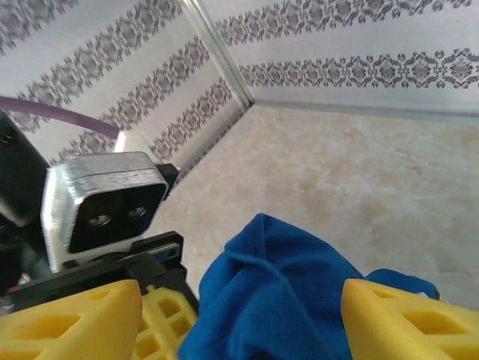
the blue cloth near 270,292 left/right of gripper: right
the blue cloth near 270,292 forward distance from tips along the approach axis: 0.023 metres
